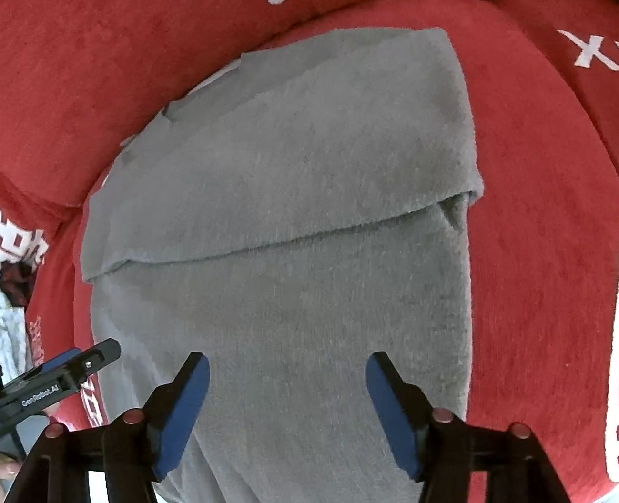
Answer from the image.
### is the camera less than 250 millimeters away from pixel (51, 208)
no

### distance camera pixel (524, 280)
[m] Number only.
0.133

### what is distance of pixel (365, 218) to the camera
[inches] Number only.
5.8

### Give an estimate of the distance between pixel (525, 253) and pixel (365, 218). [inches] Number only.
3.9

